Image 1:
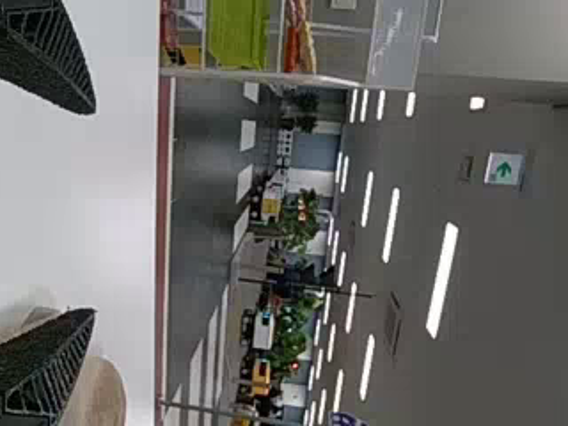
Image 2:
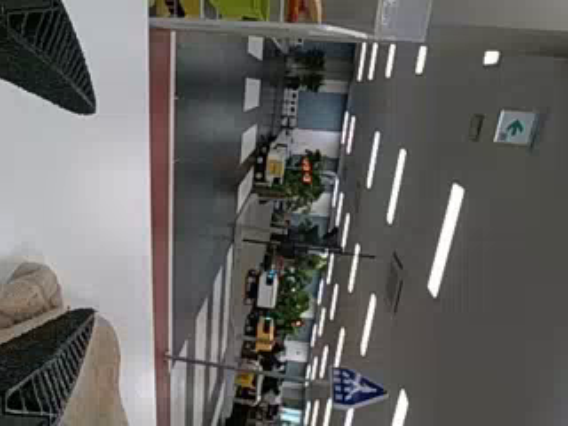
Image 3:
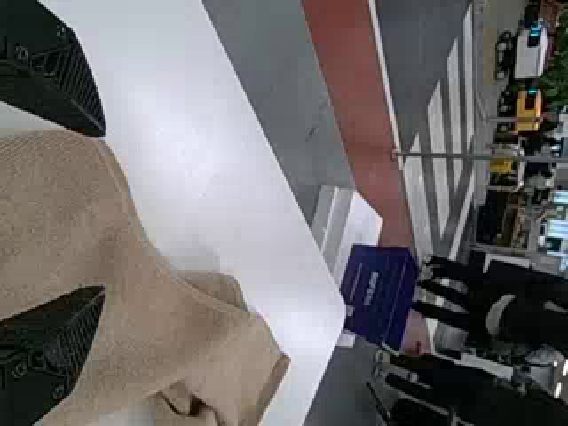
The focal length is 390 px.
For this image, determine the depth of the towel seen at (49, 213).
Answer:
0.25m.
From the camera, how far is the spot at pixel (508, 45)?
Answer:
7.15m.
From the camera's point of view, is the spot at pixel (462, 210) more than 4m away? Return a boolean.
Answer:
True
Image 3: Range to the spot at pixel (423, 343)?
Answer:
5.51m.
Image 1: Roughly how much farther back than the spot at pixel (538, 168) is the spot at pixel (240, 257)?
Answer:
4.63m.
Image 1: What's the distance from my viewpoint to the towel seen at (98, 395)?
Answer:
0.43m.
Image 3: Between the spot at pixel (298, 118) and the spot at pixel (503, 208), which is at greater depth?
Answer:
The spot at pixel (503, 208).
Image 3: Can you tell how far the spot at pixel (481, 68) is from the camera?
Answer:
6.49m.
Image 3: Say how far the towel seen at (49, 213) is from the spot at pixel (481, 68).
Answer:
7.46m.
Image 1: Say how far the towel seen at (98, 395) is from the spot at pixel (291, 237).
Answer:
8.83m.
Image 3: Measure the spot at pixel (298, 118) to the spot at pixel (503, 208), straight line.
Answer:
7.58m.
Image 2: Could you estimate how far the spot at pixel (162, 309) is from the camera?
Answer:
3.26m.
